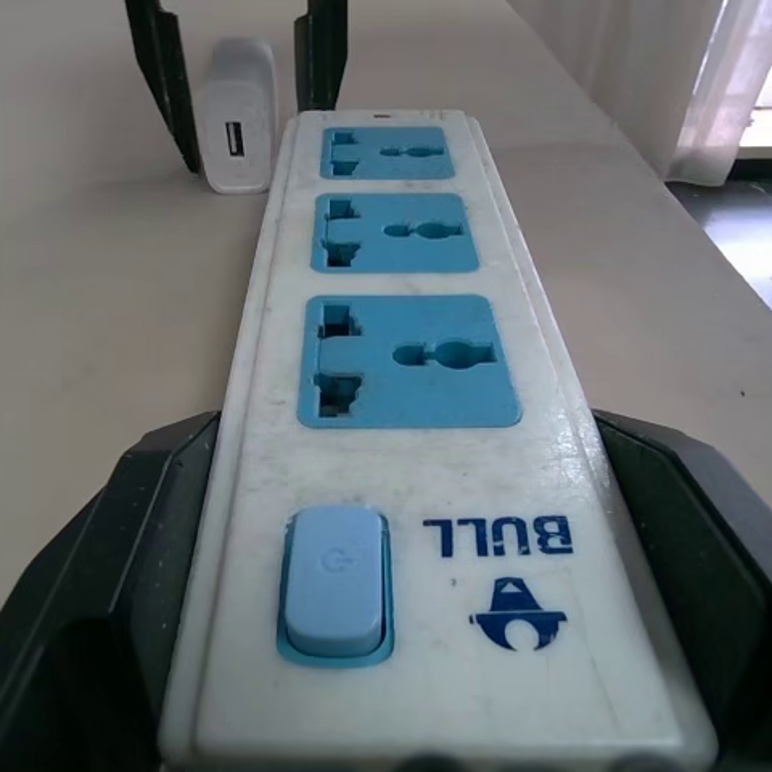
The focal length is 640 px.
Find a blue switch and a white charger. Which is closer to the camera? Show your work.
Blue switch: at (333, 620), depth ≈ 6.5 cm
White charger: at (237, 105), depth ≈ 18.0 cm
Depths: 6.5 < 18.0
Closer: blue switch
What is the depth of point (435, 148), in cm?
16.3
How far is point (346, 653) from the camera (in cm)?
6.5
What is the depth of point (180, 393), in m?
0.135
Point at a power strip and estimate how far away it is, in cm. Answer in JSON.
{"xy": [423, 586], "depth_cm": 7.0}
